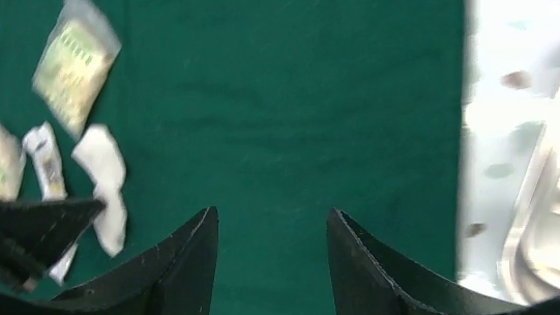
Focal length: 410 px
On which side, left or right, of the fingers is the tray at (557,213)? right
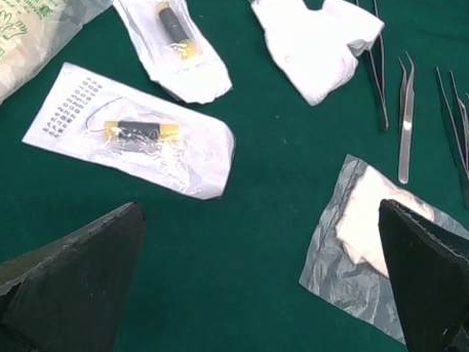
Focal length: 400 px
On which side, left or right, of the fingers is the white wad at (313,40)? right
